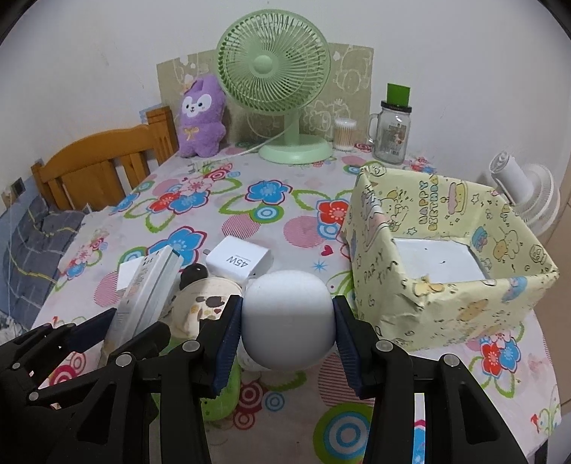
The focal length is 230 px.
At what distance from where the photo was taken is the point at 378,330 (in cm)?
13.6

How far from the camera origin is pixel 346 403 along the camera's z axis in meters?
0.138

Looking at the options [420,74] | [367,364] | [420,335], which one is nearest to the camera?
[367,364]

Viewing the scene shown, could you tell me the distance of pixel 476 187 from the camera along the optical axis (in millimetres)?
208

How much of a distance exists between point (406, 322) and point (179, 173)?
505 millimetres

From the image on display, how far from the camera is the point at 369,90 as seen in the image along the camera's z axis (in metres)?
0.504

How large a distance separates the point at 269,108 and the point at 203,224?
251 millimetres

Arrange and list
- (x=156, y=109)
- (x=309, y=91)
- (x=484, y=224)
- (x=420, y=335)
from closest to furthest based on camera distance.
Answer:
1. (x=420, y=335)
2. (x=484, y=224)
3. (x=309, y=91)
4. (x=156, y=109)

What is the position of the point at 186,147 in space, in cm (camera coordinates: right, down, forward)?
(-25.2, -21.8, 52.8)

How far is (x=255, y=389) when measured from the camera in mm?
152

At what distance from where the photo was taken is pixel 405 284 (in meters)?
0.108

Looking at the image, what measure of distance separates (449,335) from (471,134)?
28.34 inches

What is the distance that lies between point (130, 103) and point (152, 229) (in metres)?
0.543

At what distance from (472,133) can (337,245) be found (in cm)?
66.6

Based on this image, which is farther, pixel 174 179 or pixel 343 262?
pixel 174 179

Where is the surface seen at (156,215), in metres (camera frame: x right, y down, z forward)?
(-0.216, -0.030, 0.347)

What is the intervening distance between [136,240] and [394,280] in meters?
0.337

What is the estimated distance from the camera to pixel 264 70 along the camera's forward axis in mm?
322

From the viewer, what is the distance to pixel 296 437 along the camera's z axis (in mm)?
119

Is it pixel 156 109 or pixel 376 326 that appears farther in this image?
pixel 156 109

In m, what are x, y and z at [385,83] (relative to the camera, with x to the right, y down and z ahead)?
(0.260, -0.397, 0.483)

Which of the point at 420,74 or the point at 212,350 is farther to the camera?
the point at 420,74

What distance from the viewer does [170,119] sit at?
0.565 meters
